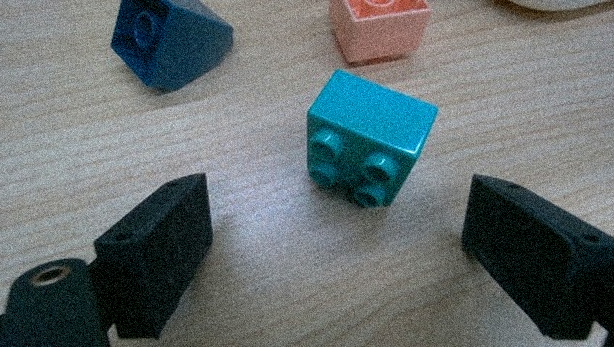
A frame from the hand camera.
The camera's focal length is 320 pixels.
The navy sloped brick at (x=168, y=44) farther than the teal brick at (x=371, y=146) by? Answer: About 3.1 centimetres.
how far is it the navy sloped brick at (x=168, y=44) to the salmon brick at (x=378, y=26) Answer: 7.9 centimetres or so.
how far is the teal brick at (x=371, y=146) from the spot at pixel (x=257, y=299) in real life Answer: Around 5.6 centimetres, point to point.
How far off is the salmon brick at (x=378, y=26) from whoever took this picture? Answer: The salmon brick at (x=378, y=26) sits about 12.0 centimetres away.
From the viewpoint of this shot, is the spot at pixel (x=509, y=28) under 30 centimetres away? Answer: Yes.
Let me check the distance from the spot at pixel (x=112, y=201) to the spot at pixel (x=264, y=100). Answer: Somewhere around 6.7 centimetres.
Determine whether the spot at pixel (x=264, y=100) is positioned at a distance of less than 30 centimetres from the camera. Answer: Yes.
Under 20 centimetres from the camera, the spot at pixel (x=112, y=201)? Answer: Yes.
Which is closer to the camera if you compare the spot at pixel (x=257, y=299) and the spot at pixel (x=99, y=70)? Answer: Should be the spot at pixel (x=257, y=299).
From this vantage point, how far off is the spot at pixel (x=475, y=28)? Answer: Roughly 15.1 centimetres from the viewpoint.
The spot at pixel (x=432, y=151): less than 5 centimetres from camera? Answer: No.
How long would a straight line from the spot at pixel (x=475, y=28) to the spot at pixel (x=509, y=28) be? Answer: Roughly 1.6 centimetres in a straight line.
